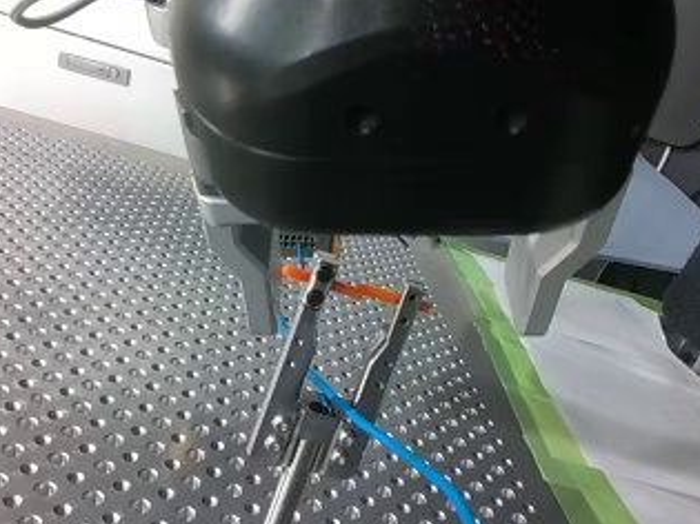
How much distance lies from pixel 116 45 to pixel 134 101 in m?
0.095

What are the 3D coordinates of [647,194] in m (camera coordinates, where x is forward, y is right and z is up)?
(1.167, 0.510, 0.116)

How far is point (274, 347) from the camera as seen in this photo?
45.8 centimetres

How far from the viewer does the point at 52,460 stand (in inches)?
12.04

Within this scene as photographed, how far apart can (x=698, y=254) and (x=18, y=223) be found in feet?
2.576

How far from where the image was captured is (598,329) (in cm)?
73.3

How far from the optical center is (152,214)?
607mm

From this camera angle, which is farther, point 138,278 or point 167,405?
point 138,278

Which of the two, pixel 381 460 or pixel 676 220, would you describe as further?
pixel 676 220

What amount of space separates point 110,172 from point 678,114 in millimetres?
1017

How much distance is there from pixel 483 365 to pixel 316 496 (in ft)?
0.783

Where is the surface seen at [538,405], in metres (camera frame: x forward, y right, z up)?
(0.505, 0.142, -0.108)

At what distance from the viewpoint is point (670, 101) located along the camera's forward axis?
1230mm

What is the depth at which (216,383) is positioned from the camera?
39.8 cm

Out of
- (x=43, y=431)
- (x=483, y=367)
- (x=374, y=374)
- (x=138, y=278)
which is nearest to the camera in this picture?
(x=374, y=374)

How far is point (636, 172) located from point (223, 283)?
0.988m

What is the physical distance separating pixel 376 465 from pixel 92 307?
0.207 m

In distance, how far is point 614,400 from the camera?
57.2 cm

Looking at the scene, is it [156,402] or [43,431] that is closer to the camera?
[43,431]

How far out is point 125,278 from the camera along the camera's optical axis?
0.481 m

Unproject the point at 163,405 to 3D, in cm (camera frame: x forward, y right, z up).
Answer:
(36.4, -10.1, -7.8)

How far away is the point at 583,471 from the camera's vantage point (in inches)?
17.21

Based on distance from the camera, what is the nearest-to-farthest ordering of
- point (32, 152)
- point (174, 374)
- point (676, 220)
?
1. point (174, 374)
2. point (32, 152)
3. point (676, 220)
